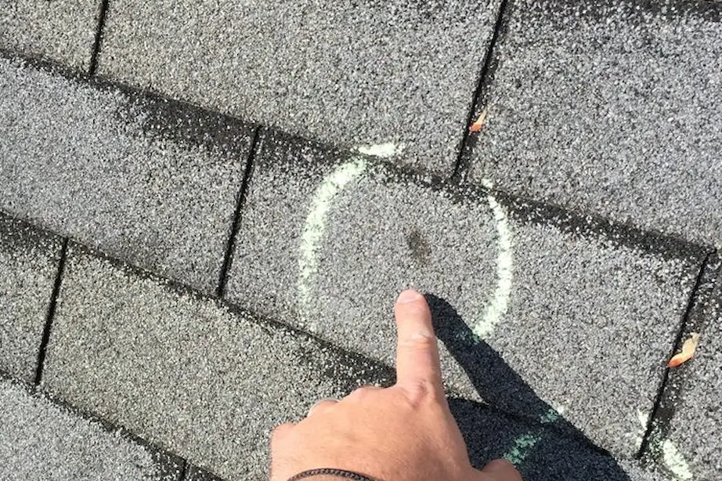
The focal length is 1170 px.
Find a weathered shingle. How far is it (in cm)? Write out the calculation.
Location: (475, 268)
Endpoints: (244, 210), (668, 352)
Span in the image = sqrt((668 - 244)^2 + (352 - 210)^2) = 447 px
Actual span ≈ 30.0 cm
Distance = focal length * actual span / span in the image = 1170 * 30.0 / 447 = 78.5 cm
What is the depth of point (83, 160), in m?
0.899
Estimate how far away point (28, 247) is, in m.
0.927
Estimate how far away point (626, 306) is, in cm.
75.2
